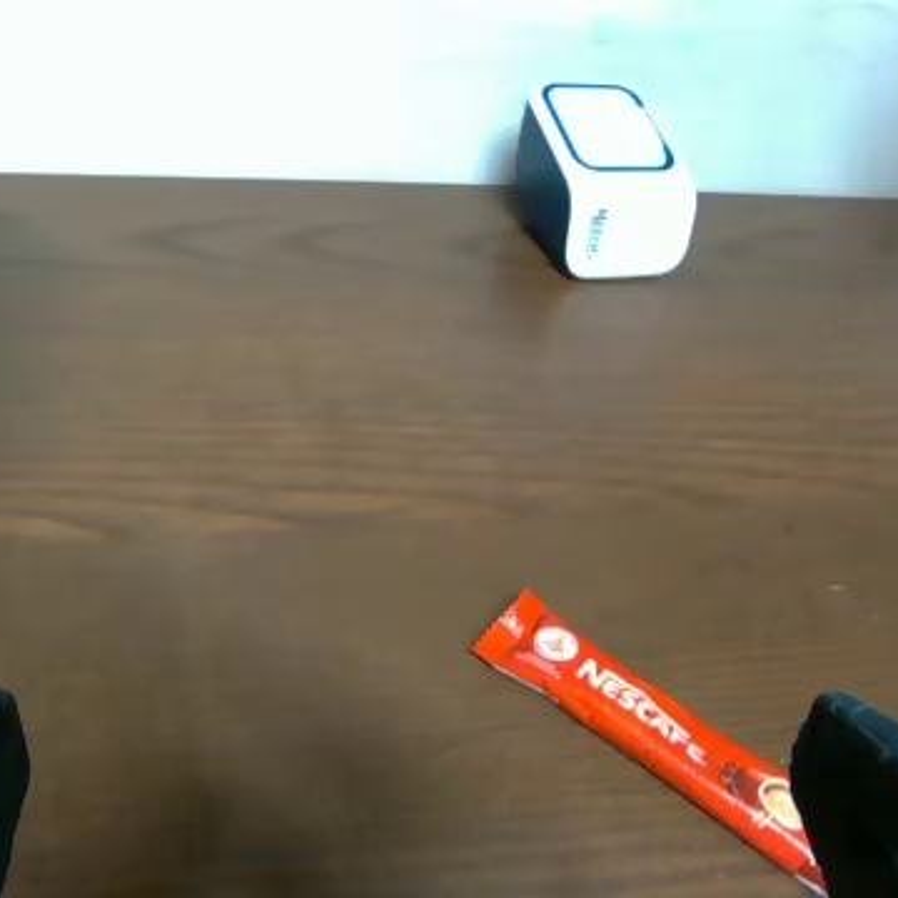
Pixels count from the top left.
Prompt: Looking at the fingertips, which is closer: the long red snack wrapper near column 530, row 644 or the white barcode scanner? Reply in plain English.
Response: Between the long red snack wrapper and the white barcode scanner, my fingertips are closest to the long red snack wrapper.

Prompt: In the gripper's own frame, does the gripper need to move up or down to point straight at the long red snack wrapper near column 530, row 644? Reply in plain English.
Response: In the end effector's frame, pointing straight at the long red snack wrapper near column 530, row 644 requires the gripper to move down.

